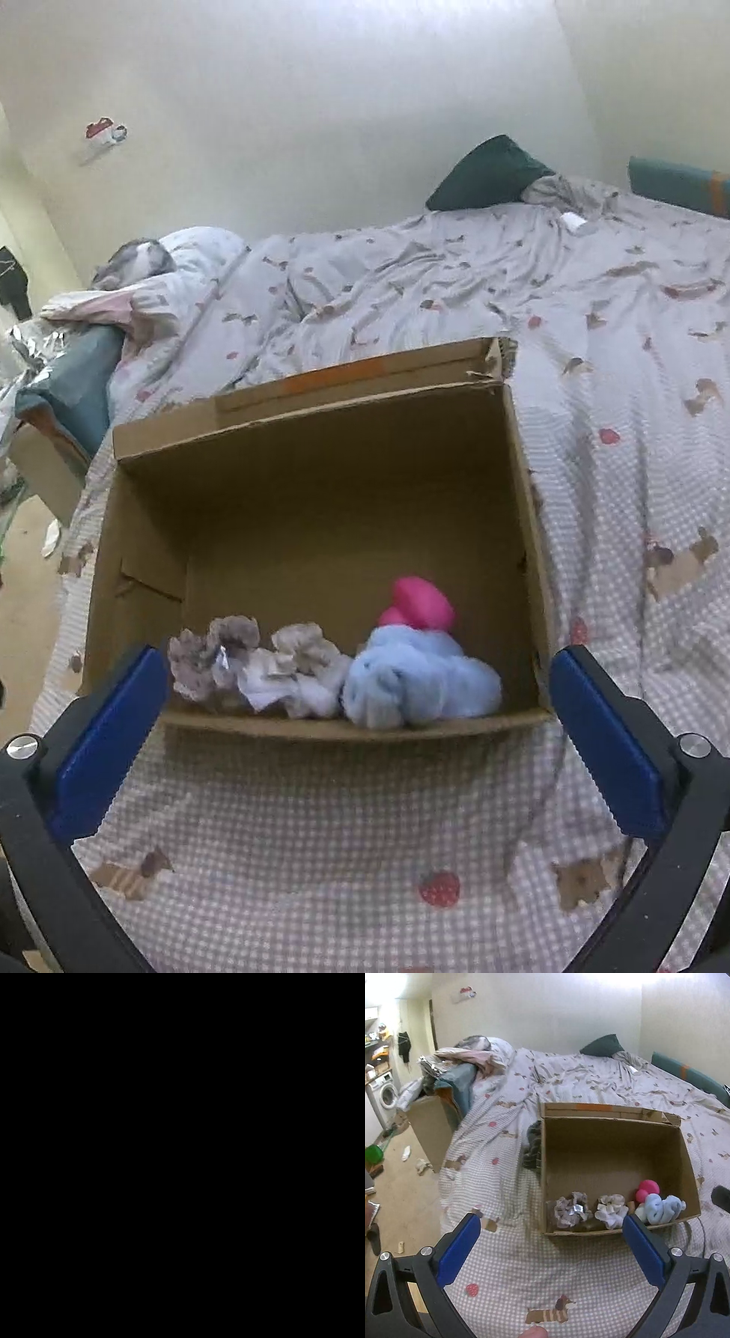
distance camera to the pink ball at (x=650, y=1189): 287 millimetres
depth to the open cardboard box at (x=609, y=1153): 369 millimetres
depth of the dark cloth at (x=532, y=1150): 388 millimetres
distance from camera to the grey frilly scrunchie at (x=570, y=1212): 293 millimetres
Euclidean distance the light blue soft toy at (x=661, y=1208) to the point at (x=600, y=1089): 696 millimetres
camera range to the point at (x=475, y=1093): 569 millimetres
true distance the open cardboard box at (x=609, y=1153) to the dark cloth at (x=532, y=1150): 173 millimetres
